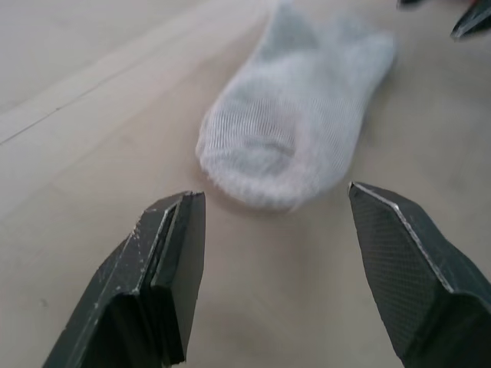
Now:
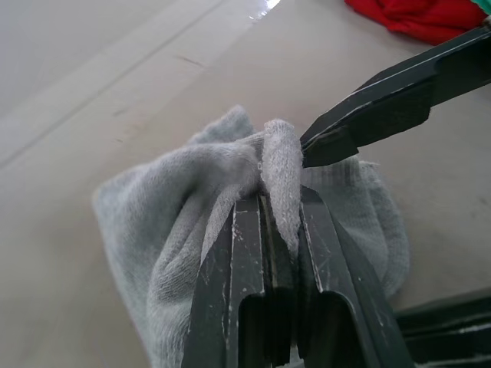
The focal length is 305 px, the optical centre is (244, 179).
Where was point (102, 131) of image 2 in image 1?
[236, 19]
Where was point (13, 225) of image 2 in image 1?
[206, 47]
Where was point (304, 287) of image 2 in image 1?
on the gripper
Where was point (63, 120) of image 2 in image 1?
[212, 15]
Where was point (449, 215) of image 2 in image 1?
[443, 54]
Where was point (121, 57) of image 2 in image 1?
out of view
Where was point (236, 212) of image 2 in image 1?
on the gripper
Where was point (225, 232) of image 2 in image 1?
on the gripper
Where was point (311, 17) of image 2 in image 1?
out of view
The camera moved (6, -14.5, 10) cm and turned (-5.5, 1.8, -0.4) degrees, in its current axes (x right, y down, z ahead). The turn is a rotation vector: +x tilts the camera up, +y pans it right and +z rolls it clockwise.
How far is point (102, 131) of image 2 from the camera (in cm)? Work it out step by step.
Same point in image 1: (236, 19)
Lens distortion: small
Corrected for the turn = (236, 19) rotated by (5.5, -1.8, 0.4) degrees = (227, -21)
Shift in y = -21 − 131 = -152 px
Pixels from centre = -21 − 179 = -200 px
Depth = (focal length × move down − pixels from centre × move ahead) / shift = (305 × (-14.5) − (-200) × 10) / (-152) = (-4422.5 − (-2000)) / (-152) = -2422.5 / (-152) = 15.9 cm
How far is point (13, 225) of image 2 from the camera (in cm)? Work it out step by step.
Same point in image 1: (206, 47)
Lens distortion: small
Corrected for the turn = (206, 47) rotated by (5.5, -1.8, 0.4) degrees = (195, 10)
Shift in y = 10 − 225 = -215 px
Pixels from centre = 10 − 179 = -169 px
Depth = (focal length × move down − pixels from centre × move ahead) / shift = (305 × (-14.5) − (-169) × 10) / (-215) = (-4422.5 − (-1690)) / (-215) = -2732.5 / (-215) = 12.7 cm
